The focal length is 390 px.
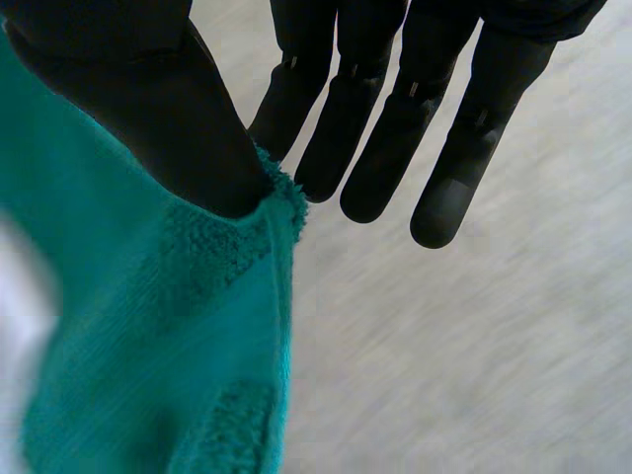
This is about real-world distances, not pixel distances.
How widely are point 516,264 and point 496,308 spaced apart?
2.58 inches

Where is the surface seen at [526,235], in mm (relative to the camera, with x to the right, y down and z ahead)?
(287, 2, 517)

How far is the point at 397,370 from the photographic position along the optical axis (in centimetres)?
51.1

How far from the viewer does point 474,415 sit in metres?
0.495

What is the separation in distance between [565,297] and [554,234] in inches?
3.28

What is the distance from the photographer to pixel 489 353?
503 millimetres

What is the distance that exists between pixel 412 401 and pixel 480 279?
183mm

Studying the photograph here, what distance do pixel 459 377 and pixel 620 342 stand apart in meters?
0.203

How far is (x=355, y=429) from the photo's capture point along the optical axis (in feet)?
1.652

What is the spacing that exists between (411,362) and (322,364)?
0.385 ft

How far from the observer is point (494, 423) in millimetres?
492

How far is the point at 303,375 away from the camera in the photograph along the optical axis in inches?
20.53

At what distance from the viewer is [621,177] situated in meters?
0.511

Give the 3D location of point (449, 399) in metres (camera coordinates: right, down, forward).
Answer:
(0.178, 0.215, 0.501)

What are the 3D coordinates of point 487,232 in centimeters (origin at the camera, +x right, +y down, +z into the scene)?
(23.6, -0.2, 52.3)

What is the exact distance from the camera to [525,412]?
48.9cm

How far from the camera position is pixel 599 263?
0.501m

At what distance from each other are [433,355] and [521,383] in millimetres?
116
